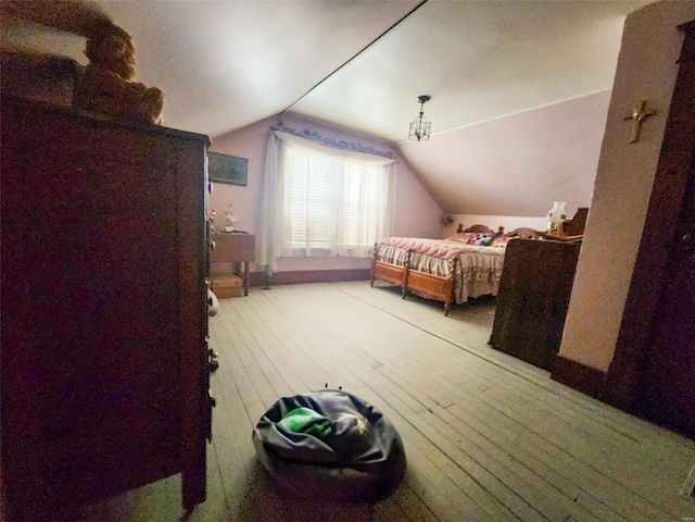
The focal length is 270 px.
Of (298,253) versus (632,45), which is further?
(298,253)

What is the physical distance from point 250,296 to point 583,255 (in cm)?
326

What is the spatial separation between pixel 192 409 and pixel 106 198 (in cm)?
63

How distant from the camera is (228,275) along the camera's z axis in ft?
11.8

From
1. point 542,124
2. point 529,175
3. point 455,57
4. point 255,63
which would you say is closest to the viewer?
point 255,63

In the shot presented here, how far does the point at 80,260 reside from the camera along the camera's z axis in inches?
25.5

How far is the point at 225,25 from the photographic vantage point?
4.07 ft

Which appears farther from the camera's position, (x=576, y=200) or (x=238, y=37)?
(x=576, y=200)

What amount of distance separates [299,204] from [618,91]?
11.2ft

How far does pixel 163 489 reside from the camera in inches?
37.2

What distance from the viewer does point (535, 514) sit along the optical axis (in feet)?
3.02

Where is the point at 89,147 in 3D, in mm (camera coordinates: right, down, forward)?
(-591, -260, 625)

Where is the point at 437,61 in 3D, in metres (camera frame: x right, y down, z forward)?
(0.76, -1.68, 2.30)

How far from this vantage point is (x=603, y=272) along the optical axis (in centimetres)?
162

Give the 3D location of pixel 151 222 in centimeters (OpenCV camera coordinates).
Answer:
(-51, -10, 71)

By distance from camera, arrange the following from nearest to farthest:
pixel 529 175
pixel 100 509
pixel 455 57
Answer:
pixel 100 509
pixel 455 57
pixel 529 175

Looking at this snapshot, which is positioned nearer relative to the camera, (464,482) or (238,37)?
(464,482)

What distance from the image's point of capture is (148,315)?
74cm

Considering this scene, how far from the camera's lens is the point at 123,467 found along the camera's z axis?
0.77m

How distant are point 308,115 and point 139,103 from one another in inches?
137

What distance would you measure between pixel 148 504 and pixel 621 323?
2315 mm

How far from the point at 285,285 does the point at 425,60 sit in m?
3.20

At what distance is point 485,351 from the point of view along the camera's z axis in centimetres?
217
